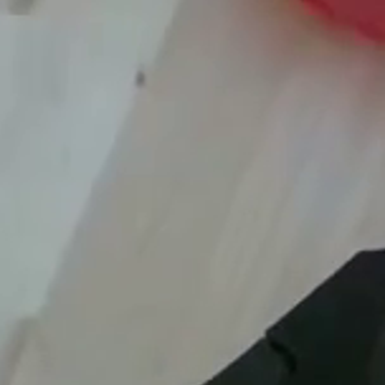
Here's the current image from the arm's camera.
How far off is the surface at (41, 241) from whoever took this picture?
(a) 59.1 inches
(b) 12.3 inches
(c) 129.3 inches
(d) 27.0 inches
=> (b) 12.3 inches
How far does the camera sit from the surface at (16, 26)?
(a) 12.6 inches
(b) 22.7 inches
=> (a) 12.6 inches
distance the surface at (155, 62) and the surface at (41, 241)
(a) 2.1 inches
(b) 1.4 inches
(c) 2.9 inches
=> (c) 2.9 inches
